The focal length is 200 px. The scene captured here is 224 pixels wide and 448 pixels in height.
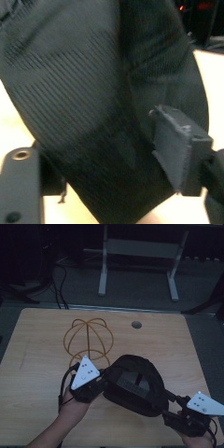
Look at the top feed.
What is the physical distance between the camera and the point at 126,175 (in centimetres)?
11.4

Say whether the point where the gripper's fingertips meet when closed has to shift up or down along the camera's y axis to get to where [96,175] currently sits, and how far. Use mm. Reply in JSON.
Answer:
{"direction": "down", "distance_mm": 27}

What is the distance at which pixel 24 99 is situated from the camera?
0.316 feet

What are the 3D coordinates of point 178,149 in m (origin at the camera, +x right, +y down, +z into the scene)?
(0.026, 0.015, 0.081)

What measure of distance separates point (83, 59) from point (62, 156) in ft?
0.157

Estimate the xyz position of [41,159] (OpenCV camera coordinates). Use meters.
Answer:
(-0.028, 0.019, 0.078)

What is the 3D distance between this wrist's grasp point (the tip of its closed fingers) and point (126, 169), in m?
0.027

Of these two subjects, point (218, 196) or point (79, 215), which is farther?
point (79, 215)

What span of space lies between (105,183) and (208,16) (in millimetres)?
1857

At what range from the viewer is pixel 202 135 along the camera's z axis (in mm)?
76

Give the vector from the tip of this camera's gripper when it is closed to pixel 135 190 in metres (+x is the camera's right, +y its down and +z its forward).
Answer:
(0.014, 0.039, 0.006)

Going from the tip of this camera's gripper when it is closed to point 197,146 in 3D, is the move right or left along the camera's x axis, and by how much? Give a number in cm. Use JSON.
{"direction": "right", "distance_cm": 3.1}

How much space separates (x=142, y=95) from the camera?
131 millimetres

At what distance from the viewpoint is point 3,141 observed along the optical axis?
0.351 metres

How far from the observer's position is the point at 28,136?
14.06 inches

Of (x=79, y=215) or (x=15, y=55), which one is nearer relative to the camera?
(x=15, y=55)

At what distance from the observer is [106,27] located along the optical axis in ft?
0.337

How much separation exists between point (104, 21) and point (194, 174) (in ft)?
0.267

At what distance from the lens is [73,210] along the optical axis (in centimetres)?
25.2

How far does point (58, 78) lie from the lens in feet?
0.320

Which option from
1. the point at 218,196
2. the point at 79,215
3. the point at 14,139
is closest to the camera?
the point at 218,196

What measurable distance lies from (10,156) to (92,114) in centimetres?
4.4

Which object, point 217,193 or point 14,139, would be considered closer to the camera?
point 217,193

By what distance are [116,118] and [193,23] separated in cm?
219.2

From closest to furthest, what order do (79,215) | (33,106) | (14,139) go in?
(33,106), (79,215), (14,139)

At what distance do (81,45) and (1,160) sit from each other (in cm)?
29.6

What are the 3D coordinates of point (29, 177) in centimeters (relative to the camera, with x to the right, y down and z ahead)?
(-2.5, 2.0, 5.8)
